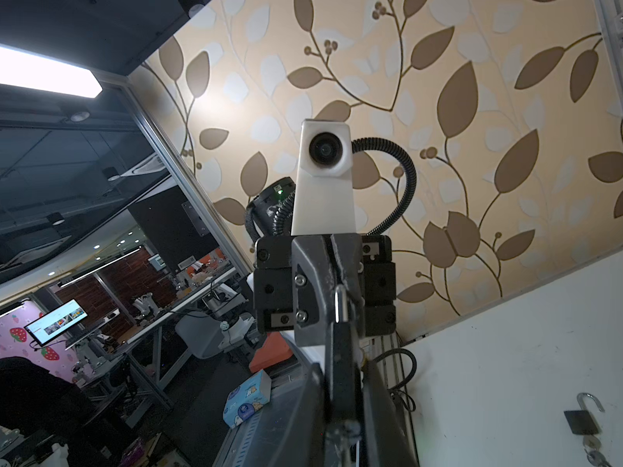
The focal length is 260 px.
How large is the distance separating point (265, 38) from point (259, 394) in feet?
3.02

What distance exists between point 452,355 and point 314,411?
2.188 ft

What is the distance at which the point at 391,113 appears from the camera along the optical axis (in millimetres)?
616

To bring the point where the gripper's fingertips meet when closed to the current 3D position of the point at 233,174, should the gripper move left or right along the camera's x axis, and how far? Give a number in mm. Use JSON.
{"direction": "left", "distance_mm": 217}

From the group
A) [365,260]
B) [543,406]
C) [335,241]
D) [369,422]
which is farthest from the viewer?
[543,406]

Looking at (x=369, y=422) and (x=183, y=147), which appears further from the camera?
(x=183, y=147)

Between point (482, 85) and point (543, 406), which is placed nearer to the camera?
point (543, 406)

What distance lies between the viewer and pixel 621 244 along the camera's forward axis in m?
0.58

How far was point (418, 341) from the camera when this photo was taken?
69.4cm

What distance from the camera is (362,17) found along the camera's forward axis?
573mm

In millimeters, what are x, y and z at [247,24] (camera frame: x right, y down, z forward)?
(-145, -459, 628)

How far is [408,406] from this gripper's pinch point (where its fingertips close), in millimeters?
589

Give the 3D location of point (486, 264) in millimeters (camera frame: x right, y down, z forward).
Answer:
(491, 82, 674)

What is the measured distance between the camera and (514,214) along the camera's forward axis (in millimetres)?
622

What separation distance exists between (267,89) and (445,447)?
808 millimetres

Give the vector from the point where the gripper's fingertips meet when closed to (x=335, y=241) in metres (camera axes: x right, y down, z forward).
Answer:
(0.005, -0.044, 0.073)

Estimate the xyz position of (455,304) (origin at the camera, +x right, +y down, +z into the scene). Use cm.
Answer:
(42.6, 19.7, 72.6)

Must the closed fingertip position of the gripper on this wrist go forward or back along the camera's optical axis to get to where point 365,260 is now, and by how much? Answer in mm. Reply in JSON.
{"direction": "forward", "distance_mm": 105}

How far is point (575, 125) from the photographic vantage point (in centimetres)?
53.8

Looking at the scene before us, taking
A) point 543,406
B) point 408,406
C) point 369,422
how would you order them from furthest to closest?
1. point 408,406
2. point 543,406
3. point 369,422

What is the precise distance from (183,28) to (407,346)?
0.94 metres

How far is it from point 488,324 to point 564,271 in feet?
0.90

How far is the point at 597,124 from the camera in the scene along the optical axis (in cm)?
52.7

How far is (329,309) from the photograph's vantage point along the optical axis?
0.362ft

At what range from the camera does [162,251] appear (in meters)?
0.85

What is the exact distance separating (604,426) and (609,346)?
0.14 meters

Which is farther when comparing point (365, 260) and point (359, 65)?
point (359, 65)
